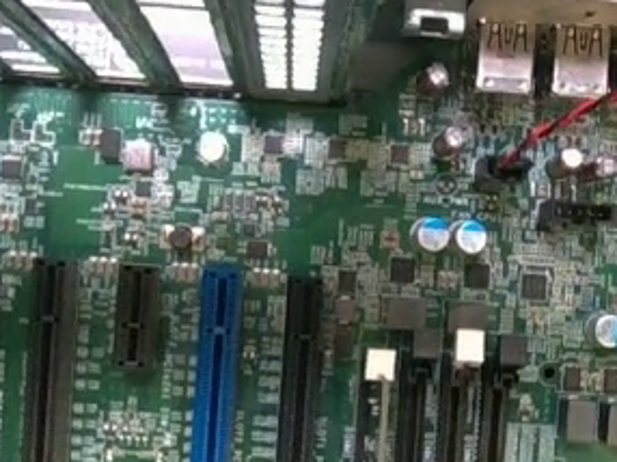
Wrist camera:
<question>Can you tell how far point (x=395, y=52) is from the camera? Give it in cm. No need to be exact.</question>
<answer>21 centimetres</answer>
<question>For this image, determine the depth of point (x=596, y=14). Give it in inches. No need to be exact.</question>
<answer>7 inches</answer>
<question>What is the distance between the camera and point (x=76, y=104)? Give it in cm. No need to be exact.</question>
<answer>22 centimetres</answer>
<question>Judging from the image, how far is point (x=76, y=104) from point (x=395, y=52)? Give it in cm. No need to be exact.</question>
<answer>8 centimetres</answer>
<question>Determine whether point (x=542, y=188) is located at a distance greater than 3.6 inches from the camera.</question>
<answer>Yep</answer>
